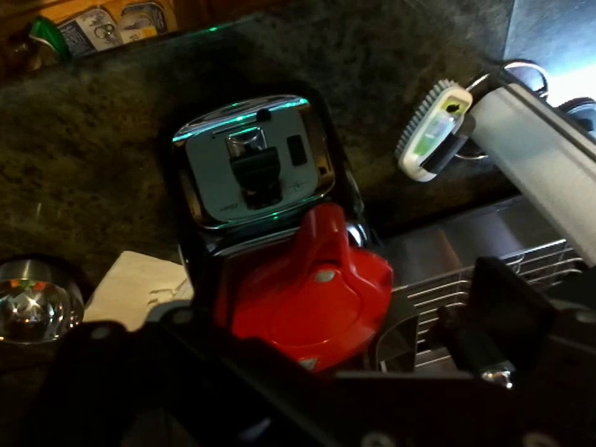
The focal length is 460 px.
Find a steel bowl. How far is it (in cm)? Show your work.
Location: (26, 270)
Endpoints: (18, 259), (35, 343)
Size in the image = √((35 - 18)² + (343 - 259)²) = 86 px
True size ≈ 10.5 cm
Depth = focal length × true size / size in the image = 460 × 10.5 / 86 = 56.2 cm
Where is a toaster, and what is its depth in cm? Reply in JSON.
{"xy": [250, 167], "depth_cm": 33.6}
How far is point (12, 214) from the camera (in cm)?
48.8
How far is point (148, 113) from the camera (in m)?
0.438
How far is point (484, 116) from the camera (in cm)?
48.7
